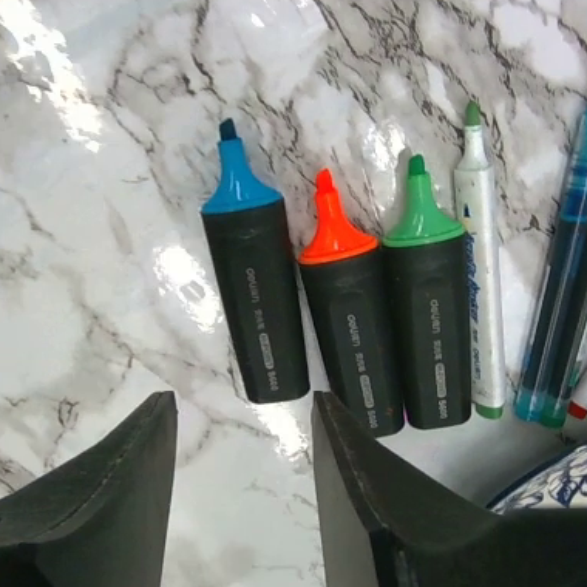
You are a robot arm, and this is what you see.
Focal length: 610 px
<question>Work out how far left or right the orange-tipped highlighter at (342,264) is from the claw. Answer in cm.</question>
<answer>right: 3.0 cm</answer>
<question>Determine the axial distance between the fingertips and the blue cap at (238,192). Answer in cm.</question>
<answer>7.3 cm</answer>
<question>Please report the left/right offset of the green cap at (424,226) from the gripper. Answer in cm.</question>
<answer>right: 5.6 cm</answer>
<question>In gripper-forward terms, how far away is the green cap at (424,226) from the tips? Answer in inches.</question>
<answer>2.6 in</answer>
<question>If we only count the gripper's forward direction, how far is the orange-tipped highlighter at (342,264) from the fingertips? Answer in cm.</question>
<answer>6.0 cm</answer>
